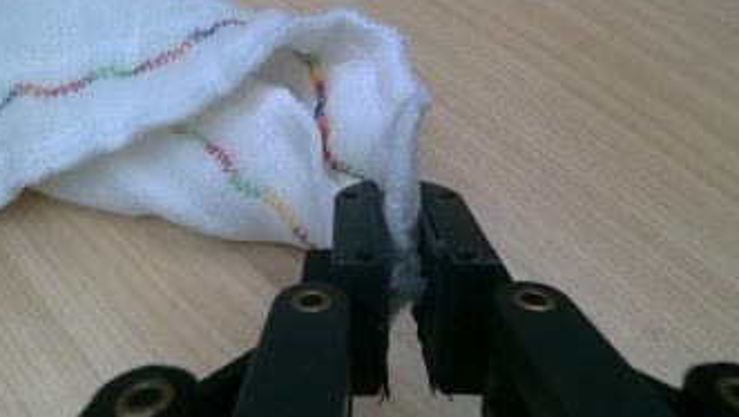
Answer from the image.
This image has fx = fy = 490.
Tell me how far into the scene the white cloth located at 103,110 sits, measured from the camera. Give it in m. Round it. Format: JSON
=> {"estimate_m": 0.12}
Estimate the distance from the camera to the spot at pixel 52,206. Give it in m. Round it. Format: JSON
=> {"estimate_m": 0.14}
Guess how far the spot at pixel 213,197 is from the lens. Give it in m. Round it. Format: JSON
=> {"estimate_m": 0.12}
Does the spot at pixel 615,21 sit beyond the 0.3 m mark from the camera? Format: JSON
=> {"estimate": false}
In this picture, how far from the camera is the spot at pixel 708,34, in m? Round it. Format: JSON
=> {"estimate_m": 0.21}
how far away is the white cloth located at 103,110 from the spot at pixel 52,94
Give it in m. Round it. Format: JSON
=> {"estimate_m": 0.02}
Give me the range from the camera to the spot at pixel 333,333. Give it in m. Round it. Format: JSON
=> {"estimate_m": 0.06}
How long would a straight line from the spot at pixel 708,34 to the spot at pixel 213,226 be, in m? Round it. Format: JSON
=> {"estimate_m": 0.22}
